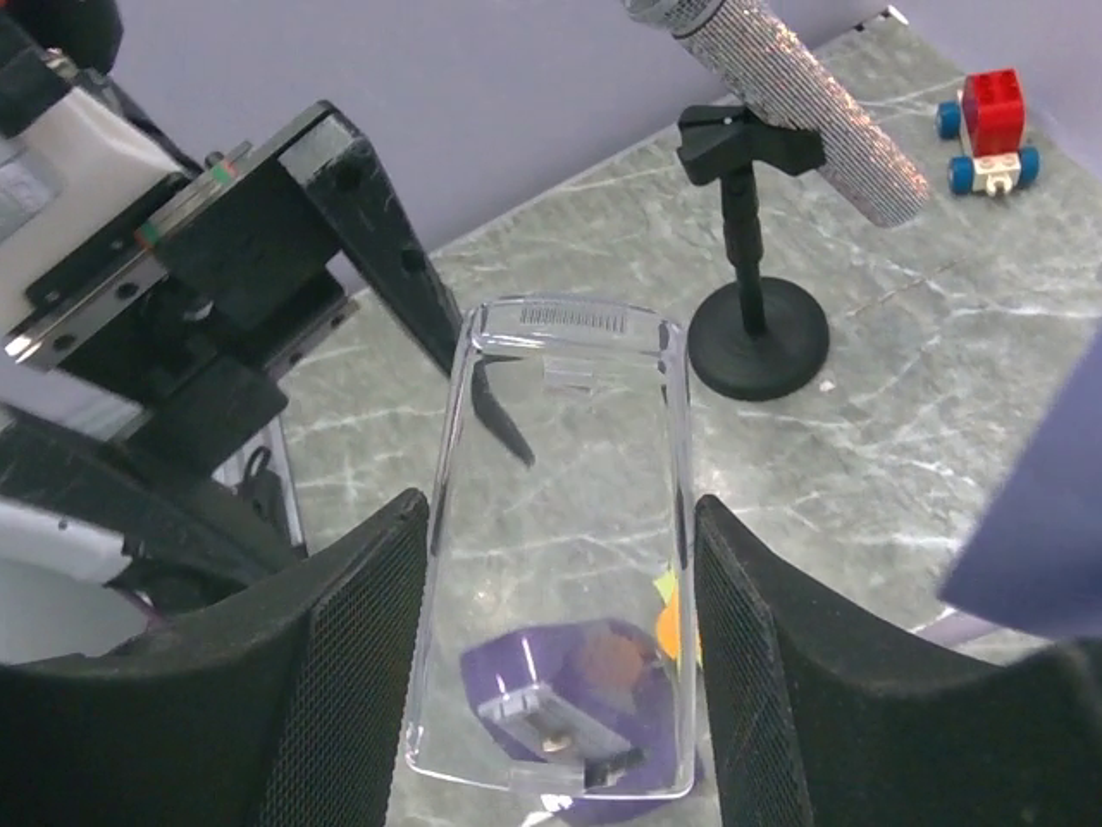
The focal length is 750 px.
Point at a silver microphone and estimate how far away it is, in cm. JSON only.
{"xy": [734, 35], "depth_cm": 33.9}
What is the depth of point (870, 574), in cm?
49.3
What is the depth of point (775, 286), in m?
0.598
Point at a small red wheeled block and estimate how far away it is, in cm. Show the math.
Location: (984, 119)
Edges: (972, 74), (1000, 193)
Span in the image = √((1000 − 972)² + (193 − 74)²) = 122 px
True span ≈ 9.5 cm
Depth = focal length × true span / span in the image = 750 × 9.5 / 122 = 58.4 cm
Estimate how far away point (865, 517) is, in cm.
51.1
